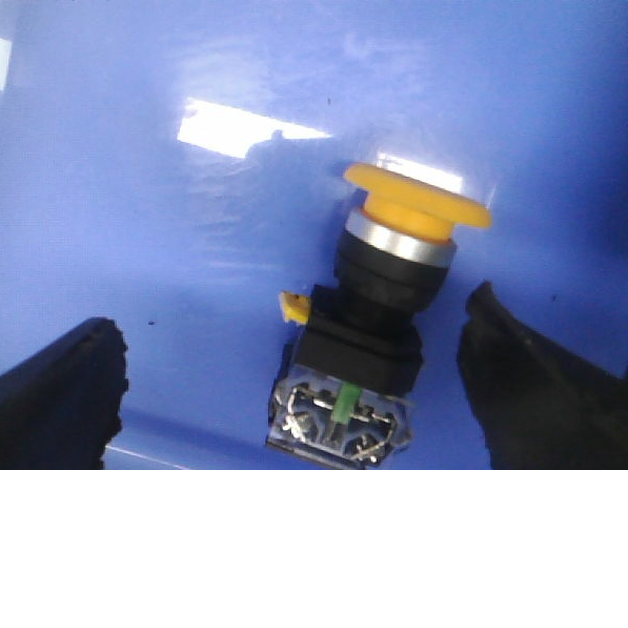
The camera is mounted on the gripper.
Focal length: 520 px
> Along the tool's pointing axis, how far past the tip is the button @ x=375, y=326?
About 2.0 cm.
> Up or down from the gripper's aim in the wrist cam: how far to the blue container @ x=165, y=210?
2.2 cm up.
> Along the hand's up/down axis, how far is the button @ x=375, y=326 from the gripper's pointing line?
0.1 cm up.
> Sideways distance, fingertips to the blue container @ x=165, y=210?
3.8 cm to the left.
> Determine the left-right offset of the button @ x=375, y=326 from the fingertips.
2.2 cm to the right.
